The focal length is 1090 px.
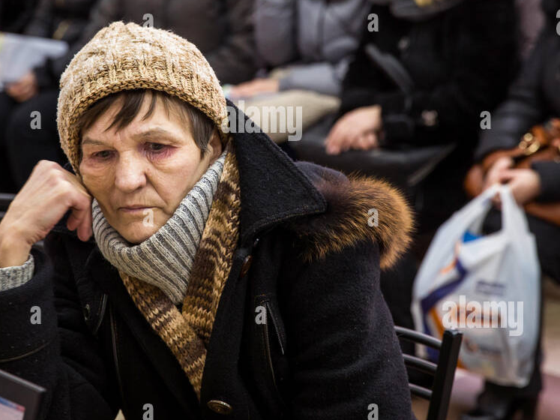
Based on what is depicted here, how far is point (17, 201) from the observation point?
4.82ft

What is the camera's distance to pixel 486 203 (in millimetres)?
3178

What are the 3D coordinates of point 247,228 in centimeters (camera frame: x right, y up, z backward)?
(-4, -2, -148)

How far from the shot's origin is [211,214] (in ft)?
4.98

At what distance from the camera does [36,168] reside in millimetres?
1567

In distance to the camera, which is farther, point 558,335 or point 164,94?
point 558,335

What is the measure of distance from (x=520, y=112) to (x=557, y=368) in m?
0.87

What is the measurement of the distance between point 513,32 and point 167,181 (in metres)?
2.39

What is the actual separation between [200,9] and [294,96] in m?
0.57

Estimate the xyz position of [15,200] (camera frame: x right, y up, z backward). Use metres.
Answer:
(-0.36, 0.01, -1.47)

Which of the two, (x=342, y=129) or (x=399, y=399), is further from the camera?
(x=342, y=129)

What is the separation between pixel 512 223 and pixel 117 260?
72.6 inches

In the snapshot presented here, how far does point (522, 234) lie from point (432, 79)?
0.76 m

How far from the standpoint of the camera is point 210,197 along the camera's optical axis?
59.5 inches

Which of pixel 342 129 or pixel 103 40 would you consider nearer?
pixel 103 40

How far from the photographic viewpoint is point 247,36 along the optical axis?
4189mm

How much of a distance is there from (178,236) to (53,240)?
24 centimetres

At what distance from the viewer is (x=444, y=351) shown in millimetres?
1822

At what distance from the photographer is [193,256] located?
1.52 meters

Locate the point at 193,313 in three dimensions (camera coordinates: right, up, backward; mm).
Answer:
(-121, -145, -1536)

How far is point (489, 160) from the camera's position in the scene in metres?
3.47
